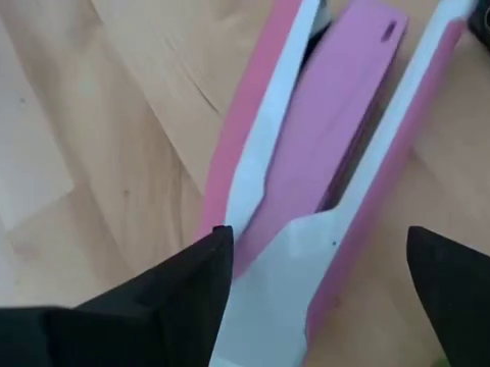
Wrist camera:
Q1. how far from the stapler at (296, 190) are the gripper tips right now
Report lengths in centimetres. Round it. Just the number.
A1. 2

